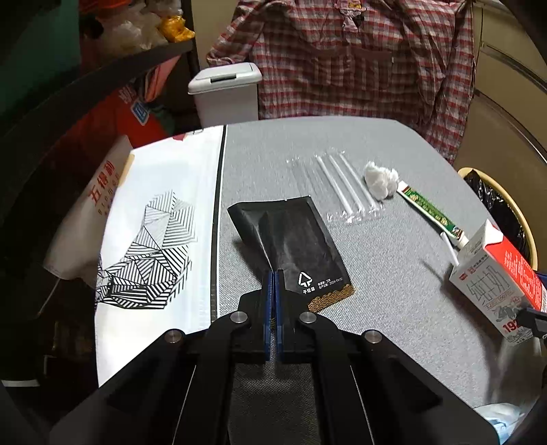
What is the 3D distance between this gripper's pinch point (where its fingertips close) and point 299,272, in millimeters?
17

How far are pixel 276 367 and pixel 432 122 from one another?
779 mm

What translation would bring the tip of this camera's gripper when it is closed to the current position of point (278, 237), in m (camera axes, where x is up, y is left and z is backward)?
(0.025, -0.003, -0.007)

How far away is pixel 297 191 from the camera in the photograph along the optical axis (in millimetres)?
203

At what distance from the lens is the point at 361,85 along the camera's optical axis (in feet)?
1.977

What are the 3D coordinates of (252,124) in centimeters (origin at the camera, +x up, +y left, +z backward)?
(14.9, 3.2, -29.5)

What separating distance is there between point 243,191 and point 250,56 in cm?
62.1

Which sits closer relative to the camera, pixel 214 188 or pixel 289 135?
pixel 214 188

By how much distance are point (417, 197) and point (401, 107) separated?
0.634 meters

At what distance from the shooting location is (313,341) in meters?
0.067

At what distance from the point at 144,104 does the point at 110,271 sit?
0.395m

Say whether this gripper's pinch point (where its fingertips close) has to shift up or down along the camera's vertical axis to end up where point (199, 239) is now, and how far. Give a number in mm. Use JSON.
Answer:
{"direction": "up", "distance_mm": 21}

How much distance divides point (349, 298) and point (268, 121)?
274 mm

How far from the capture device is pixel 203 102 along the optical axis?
45.9 centimetres

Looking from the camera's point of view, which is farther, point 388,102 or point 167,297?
point 388,102

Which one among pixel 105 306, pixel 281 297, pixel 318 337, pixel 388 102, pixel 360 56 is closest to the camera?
pixel 318 337

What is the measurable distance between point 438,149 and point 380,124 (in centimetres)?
40.3

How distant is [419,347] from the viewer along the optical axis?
0.107 metres

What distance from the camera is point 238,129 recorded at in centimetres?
28.6

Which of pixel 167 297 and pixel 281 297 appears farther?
pixel 167 297

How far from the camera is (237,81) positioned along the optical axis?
423 millimetres

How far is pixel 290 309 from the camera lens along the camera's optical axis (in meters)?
0.084

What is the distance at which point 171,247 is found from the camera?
0.163m

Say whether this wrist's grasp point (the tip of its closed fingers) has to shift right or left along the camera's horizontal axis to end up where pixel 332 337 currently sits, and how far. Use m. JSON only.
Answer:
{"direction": "right", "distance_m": 0.021}

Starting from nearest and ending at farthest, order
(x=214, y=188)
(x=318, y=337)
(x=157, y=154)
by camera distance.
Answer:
(x=318, y=337), (x=214, y=188), (x=157, y=154)

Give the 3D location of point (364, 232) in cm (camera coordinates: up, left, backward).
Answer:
(-0.9, -7.9, -17.2)

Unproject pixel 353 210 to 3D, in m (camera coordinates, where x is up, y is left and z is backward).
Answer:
(0.011, -0.075, -0.188)
